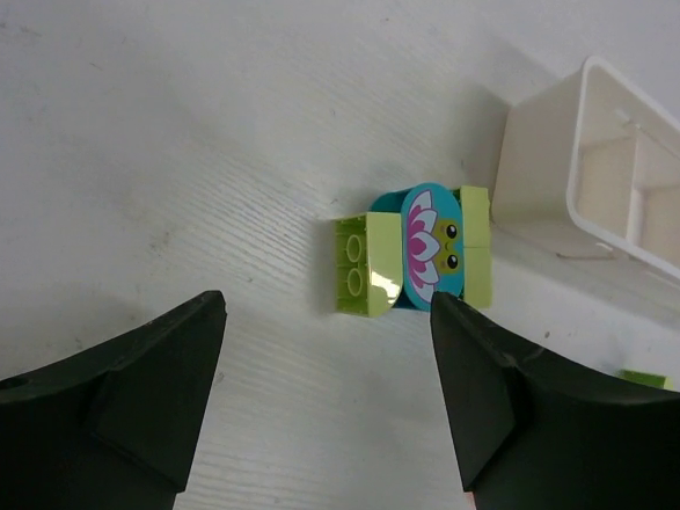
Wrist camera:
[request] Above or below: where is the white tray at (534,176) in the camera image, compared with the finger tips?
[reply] Above
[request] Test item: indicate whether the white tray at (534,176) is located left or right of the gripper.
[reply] Right
